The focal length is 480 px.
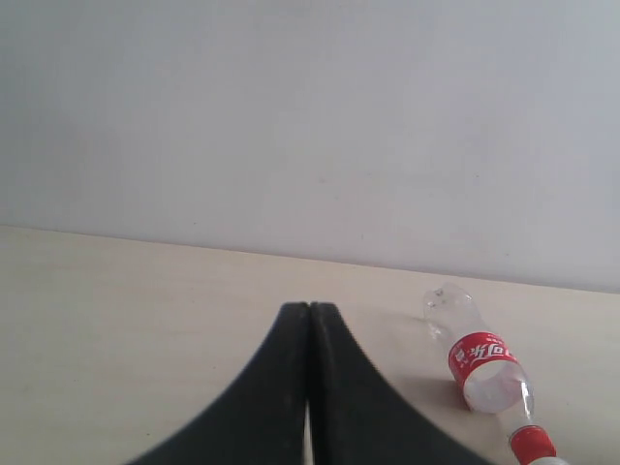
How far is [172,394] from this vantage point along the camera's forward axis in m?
0.42

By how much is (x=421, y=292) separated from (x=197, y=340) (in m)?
0.34

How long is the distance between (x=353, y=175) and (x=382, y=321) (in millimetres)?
207

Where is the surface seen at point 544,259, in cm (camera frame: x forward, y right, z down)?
(77.7, 38.3, 7.8)

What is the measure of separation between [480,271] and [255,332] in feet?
1.39

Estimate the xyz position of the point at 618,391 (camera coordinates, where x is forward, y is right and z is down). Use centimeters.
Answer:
(53.9, 34.8, 20.3)

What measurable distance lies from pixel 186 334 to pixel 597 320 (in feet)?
1.93

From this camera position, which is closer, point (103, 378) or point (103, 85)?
point (103, 378)

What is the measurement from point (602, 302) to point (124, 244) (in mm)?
736

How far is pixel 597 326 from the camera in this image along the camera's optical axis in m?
0.68

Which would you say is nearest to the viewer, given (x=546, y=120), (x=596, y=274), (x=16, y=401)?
(x=16, y=401)

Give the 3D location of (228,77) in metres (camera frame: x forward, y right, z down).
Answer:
(0.603, -0.101, -0.169)

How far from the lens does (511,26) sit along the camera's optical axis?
0.62m

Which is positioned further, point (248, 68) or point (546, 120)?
point (546, 120)

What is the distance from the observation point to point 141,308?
527mm

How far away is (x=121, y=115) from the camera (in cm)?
61.0

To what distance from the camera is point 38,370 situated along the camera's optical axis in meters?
0.42

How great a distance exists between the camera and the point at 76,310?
0.50m

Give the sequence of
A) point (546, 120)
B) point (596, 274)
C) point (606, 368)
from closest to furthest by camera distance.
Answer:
point (606, 368) → point (546, 120) → point (596, 274)

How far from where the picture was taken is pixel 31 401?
38.3 centimetres

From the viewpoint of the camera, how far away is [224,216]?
68.4 cm

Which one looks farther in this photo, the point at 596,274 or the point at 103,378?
the point at 596,274

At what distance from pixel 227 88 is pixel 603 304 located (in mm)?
662
